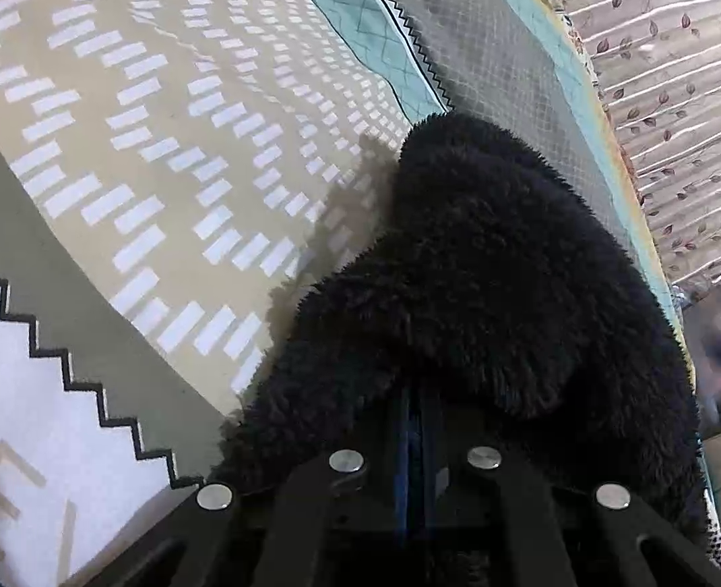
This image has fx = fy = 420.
> So how far away from us is point (189, 425) in this picture? Measure in inches. A rough figure will do.
3 in
> What's the camera depth reading for point (143, 474)? Measure in inches. A rough figure will do.
3 in
> Find a patterned bedspread and give the pixel.
(147, 100)
